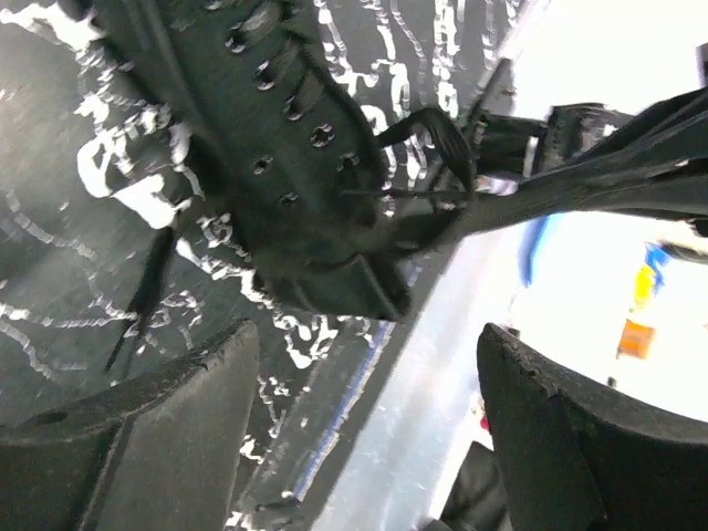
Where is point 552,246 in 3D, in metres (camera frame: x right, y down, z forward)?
(0.394, -0.039, 0.933)

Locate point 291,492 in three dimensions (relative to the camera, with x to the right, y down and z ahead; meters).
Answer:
(-0.047, 0.171, 0.358)

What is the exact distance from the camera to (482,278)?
25.14 inches

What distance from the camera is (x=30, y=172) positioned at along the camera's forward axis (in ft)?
0.532

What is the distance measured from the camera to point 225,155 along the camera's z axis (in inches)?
7.51

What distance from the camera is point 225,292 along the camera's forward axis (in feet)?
0.819

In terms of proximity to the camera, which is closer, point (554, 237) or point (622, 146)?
point (622, 146)

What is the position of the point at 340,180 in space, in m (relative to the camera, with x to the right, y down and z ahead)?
(-0.006, -0.037, 0.209)

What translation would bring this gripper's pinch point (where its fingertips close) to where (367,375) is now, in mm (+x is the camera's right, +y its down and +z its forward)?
(9, 76, 264)

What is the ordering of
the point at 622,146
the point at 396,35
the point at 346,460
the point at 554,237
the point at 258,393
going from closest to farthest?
the point at 622,146 → the point at 258,393 → the point at 396,35 → the point at 346,460 → the point at 554,237

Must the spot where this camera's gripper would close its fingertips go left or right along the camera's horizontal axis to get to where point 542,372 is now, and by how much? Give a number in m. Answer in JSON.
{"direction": "right", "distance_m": 0.035}

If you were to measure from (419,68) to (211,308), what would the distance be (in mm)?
238

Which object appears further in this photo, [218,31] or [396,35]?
[396,35]

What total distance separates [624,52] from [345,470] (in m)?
0.626

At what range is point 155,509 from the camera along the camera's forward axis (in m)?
0.078

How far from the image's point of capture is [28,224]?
16.5 centimetres

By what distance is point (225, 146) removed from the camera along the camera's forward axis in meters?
0.187

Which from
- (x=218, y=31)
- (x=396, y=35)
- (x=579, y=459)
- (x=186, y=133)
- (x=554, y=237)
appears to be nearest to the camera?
(x=579, y=459)

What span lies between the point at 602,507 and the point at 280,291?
0.694ft

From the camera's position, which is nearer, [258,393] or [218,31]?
[218,31]

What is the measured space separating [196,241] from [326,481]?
0.869 feet

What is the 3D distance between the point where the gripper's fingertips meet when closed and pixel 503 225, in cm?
7.5

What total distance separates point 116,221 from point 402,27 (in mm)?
233

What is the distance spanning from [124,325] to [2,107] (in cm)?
9.3

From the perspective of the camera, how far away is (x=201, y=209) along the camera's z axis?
22.4cm

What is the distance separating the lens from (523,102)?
59.0cm

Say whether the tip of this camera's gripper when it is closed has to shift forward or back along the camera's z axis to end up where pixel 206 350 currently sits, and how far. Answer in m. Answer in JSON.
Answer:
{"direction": "back", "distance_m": 0.036}
